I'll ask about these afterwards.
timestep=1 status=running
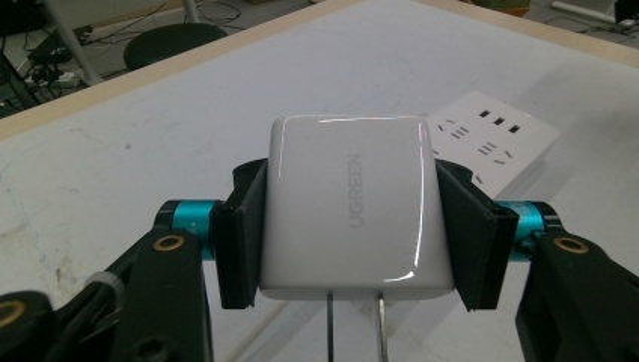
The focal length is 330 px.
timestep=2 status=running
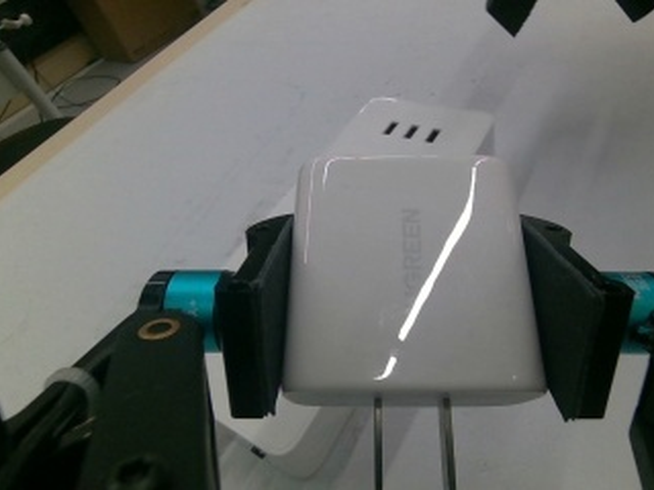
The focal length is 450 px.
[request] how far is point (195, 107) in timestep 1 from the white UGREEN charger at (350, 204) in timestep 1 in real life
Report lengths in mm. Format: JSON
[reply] {"result_mm": 302}
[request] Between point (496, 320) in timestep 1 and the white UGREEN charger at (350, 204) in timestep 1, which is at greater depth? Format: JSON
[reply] {"result": "point (496, 320) in timestep 1"}
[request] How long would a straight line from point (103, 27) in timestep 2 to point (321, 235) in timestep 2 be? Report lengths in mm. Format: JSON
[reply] {"result_mm": 2638}
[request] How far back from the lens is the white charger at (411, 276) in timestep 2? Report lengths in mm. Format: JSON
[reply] {"result_mm": 90}
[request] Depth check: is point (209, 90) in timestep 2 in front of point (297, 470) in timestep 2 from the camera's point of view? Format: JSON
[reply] {"result": false}
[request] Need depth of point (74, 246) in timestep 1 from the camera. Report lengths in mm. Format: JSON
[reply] {"result_mm": 229}
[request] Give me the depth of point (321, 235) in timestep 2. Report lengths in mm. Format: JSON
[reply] {"result_mm": 97}
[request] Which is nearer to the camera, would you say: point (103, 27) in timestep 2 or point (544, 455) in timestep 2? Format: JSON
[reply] {"result": "point (544, 455) in timestep 2"}
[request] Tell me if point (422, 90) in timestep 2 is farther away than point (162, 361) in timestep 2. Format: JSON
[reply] {"result": true}
